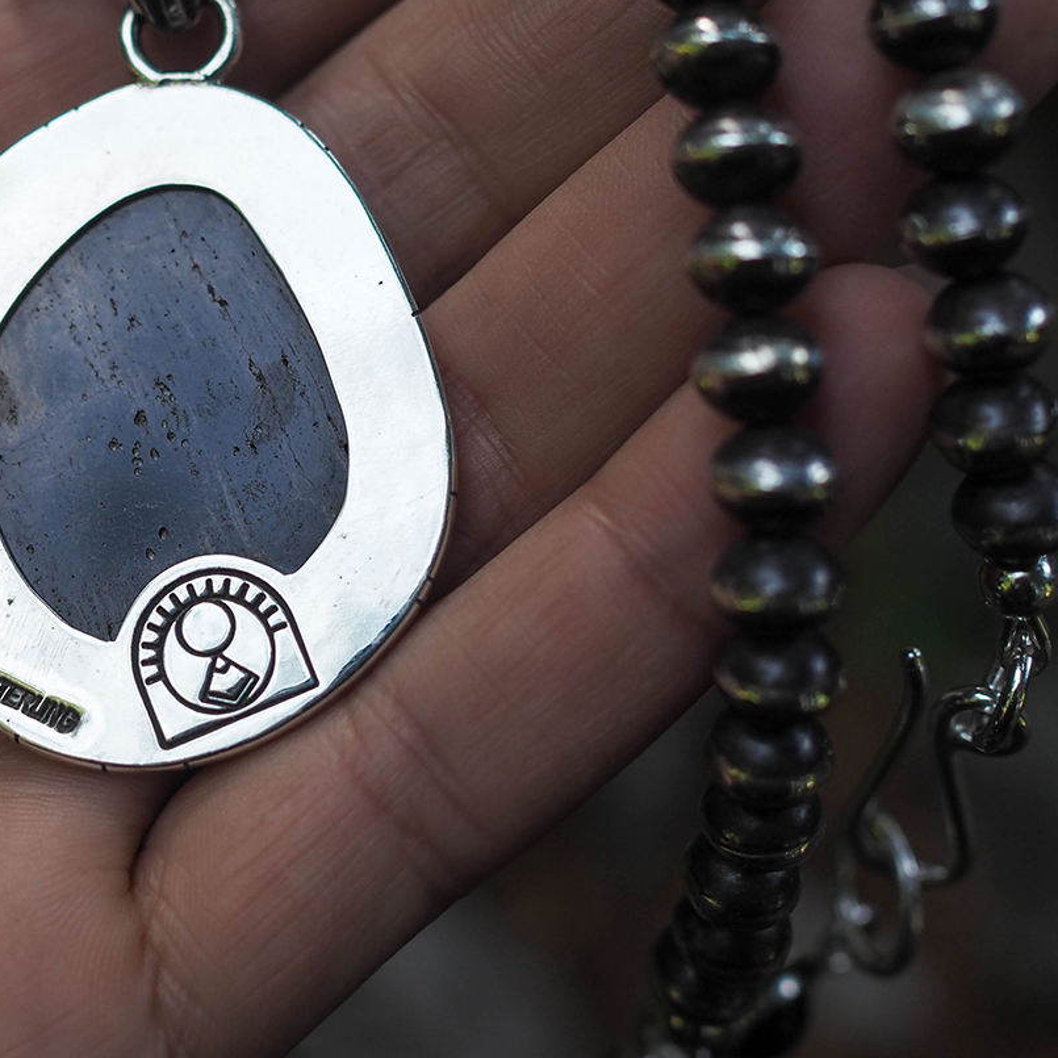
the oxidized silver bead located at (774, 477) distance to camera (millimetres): 127
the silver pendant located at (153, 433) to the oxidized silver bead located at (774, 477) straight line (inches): 2
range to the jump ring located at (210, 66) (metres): 0.16
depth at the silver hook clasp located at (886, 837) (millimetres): 160
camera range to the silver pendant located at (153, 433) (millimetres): 148
